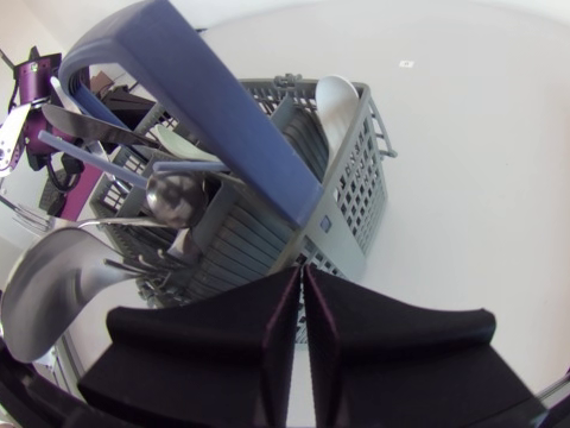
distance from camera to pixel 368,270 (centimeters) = 20.0
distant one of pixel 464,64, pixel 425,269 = pixel 464,64
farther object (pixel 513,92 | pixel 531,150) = pixel 513,92
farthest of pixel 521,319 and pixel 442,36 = pixel 442,36
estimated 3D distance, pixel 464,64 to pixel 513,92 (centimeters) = 7.5
